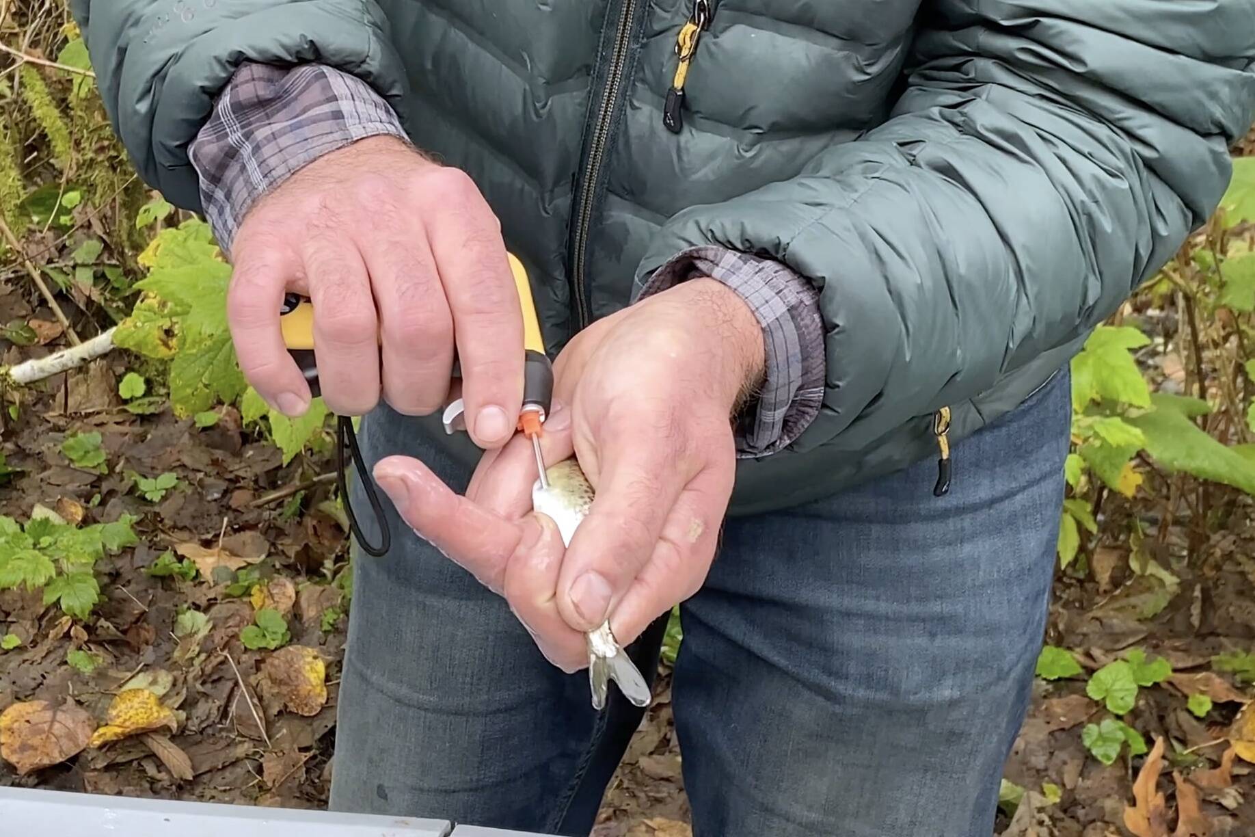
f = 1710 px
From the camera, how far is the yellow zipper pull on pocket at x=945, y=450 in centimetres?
67.7

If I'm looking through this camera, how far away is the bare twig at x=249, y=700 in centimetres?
114.3

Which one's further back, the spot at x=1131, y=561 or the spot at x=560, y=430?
spot at x=1131, y=561

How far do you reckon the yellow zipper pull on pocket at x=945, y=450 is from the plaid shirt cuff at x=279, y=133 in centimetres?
28.3

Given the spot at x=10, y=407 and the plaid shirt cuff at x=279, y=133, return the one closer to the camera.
plaid shirt cuff at x=279, y=133

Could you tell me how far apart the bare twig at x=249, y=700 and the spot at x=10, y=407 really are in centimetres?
37.7

